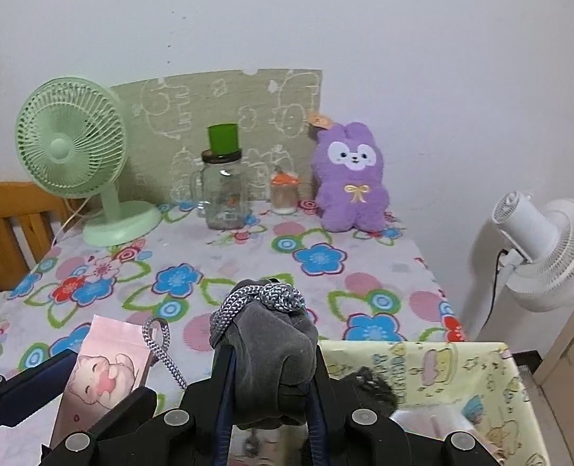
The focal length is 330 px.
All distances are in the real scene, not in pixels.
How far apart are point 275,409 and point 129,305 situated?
378 mm

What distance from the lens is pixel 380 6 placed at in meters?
0.52

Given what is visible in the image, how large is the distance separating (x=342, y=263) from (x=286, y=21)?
1.537 ft

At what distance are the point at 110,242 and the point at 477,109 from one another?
2.685 feet

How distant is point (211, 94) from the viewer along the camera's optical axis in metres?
0.60

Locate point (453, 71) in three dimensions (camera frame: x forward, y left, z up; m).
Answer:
(0.573, -0.356, 0.358)

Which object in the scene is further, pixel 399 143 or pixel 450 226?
pixel 450 226

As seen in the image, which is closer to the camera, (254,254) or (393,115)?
(254,254)

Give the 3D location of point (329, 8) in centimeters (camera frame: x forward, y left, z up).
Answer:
(52.2, -8.7, 44.2)

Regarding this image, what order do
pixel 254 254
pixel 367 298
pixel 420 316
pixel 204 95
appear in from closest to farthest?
pixel 420 316
pixel 367 298
pixel 254 254
pixel 204 95

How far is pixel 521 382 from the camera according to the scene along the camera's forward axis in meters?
0.18

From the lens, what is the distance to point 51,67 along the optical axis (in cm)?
52.4

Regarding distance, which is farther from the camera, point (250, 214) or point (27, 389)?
point (250, 214)

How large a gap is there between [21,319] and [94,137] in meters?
0.30

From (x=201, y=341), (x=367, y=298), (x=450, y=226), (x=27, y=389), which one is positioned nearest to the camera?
(x=27, y=389)

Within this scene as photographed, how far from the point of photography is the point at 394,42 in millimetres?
553

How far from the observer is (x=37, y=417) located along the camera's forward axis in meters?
0.23

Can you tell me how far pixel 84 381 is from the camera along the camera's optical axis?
11.4cm

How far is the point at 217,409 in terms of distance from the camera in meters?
0.08

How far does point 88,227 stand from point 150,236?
0.489ft

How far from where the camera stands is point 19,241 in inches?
28.32

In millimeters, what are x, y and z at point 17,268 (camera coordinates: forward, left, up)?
(738, 819, -80)

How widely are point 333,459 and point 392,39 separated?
2.274 ft
